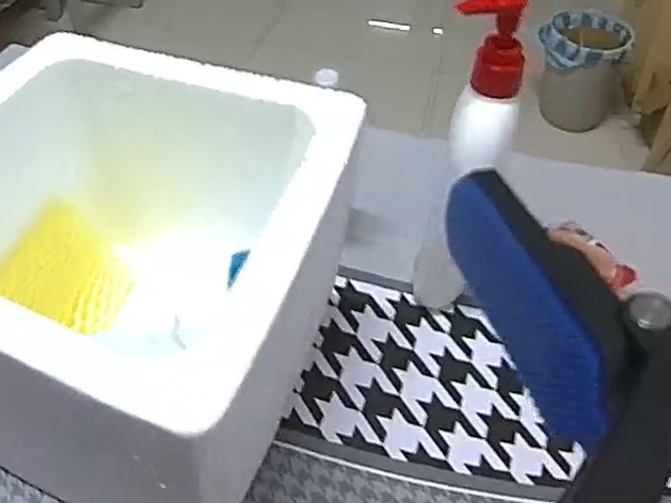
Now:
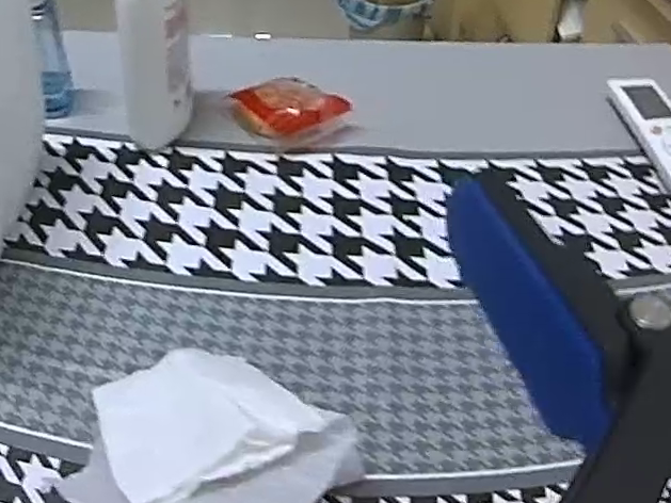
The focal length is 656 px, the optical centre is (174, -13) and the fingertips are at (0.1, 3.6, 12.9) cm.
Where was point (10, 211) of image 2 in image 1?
[290, 389]
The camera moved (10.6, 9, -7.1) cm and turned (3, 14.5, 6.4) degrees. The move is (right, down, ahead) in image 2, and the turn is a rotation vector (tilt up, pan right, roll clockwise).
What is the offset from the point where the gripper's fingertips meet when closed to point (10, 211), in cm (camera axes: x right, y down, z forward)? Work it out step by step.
Match in image 1: (290, 389)
Lens distortion: too large to triangulate
Estimated depth ≈ 35.8 cm
Right of the camera ≈ -9.6 cm
Down from the camera ≈ 13.1 cm
Offset = (right, down, depth) - fingertips = (-9.6, 13.1, 35.8) - (0.1, 3.6, 12.9) = (-9.7, 9.5, 22.9) cm
Would closing now pinch that exact spot? no
